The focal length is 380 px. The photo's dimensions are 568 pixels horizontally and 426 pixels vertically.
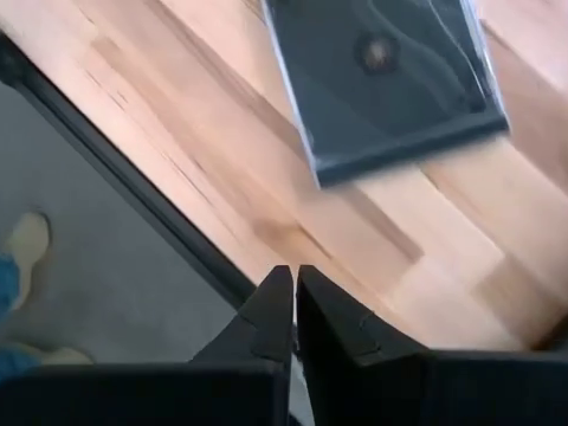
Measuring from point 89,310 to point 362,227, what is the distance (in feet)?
3.025

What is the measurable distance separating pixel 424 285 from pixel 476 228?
0.050 meters

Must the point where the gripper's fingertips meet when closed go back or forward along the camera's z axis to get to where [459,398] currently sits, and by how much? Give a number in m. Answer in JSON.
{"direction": "back", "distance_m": 0.073}

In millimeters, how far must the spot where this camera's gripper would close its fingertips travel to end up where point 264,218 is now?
154

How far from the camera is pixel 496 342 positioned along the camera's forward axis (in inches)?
10.19

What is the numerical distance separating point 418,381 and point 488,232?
248 millimetres

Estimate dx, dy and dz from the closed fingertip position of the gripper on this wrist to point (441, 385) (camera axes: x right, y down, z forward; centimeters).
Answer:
(1.2, -0.3, -7.2)

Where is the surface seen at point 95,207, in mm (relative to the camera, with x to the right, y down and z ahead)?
(-485, -14, 949)

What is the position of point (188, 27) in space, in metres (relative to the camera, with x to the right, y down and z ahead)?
(-0.067, -0.129, 0.263)

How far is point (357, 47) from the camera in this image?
0.258 metres

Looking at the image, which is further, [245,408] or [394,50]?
[394,50]

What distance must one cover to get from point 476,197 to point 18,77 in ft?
1.079

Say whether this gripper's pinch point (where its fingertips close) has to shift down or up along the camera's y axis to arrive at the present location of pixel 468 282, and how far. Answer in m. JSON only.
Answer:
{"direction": "down", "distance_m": 0.026}

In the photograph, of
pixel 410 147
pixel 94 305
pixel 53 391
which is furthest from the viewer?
pixel 94 305

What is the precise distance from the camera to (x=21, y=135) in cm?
96.0

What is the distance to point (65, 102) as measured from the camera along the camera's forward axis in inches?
10.37

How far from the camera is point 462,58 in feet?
0.841

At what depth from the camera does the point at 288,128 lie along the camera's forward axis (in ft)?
0.858

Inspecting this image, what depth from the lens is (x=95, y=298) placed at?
953 millimetres

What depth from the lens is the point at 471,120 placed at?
25.5cm

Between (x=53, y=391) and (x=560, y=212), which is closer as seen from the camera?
(x=53, y=391)

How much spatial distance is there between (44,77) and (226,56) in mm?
136

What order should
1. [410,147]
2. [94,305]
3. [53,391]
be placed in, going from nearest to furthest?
[53,391]
[410,147]
[94,305]

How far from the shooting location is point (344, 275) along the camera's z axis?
261mm

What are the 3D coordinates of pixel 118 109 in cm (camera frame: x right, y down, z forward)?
(-11.7, -7.3, 26.3)

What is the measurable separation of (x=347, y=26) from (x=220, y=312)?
0.804 m
